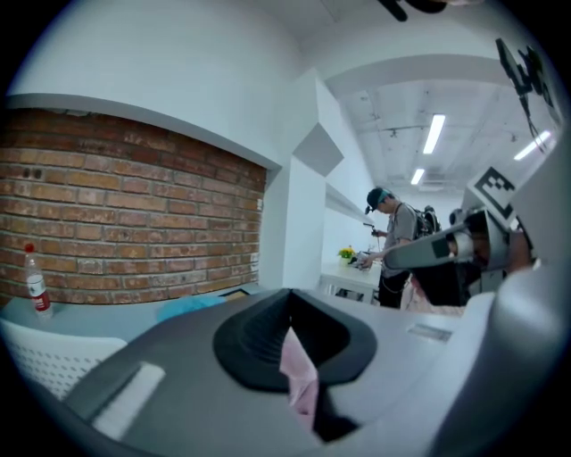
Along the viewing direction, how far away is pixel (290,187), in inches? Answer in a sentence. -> Pixel (290,187) sits 26.5 inches from the camera.
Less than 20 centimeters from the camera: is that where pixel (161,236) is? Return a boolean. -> False
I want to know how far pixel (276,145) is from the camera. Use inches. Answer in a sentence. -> The camera sees pixel (276,145) at a depth of 26.0 inches.
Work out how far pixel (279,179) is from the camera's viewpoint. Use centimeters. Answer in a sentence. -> Pixel (279,179) lies at roughly 71.5 centimeters from the camera.
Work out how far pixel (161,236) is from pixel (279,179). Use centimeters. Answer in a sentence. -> The direct distance between pixel (161,236) and pixel (279,179) works out to 60.9 centimeters.
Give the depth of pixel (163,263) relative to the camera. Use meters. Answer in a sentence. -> Pixel (163,263) lies at roughly 0.404 meters from the camera.
